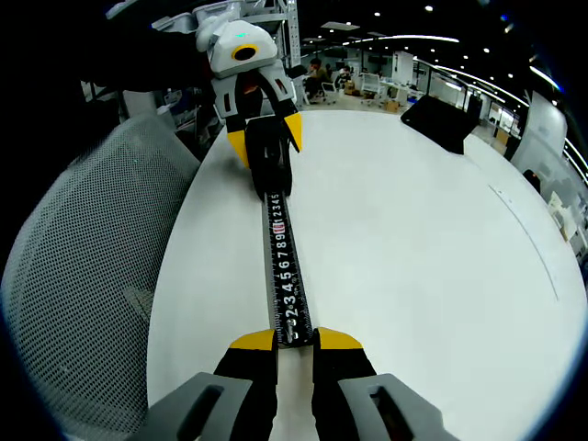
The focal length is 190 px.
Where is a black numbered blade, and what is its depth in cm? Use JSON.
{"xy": [290, 308], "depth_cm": 12.8}
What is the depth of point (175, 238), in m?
0.20
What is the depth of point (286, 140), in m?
0.21
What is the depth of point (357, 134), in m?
0.36
